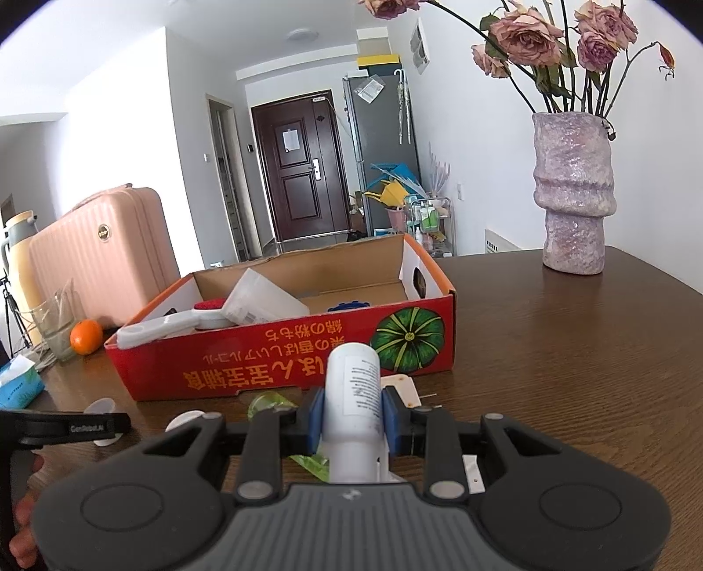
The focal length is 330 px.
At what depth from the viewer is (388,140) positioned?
8.472 feet

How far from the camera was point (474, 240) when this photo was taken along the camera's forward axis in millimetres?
1558

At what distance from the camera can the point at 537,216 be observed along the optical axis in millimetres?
890

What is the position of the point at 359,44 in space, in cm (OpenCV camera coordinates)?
(6.8, -297.3, 263.2)

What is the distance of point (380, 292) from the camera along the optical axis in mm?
438

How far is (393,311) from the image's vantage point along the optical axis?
236 millimetres

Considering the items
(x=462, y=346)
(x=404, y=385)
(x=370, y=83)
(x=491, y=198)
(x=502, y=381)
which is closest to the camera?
(x=404, y=385)

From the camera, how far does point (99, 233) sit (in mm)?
391

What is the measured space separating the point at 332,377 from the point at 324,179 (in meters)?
4.622

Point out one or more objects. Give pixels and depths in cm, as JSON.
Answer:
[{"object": "white bottle", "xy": [354, 391], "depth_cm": 12.8}, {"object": "purple vase", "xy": [573, 193], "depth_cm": 34.8}, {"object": "red cardboard box", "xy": [281, 365], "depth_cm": 25.7}]

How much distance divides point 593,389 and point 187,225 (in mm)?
2881

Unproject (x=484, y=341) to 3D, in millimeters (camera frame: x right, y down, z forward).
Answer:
(126, 23, 296)

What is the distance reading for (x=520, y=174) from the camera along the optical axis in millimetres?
931

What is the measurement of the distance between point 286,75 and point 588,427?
16.236 feet

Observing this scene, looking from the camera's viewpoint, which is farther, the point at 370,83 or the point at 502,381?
the point at 370,83

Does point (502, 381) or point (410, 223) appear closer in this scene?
point (502, 381)

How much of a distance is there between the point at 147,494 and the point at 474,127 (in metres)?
1.570

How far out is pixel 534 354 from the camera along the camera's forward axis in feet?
0.859
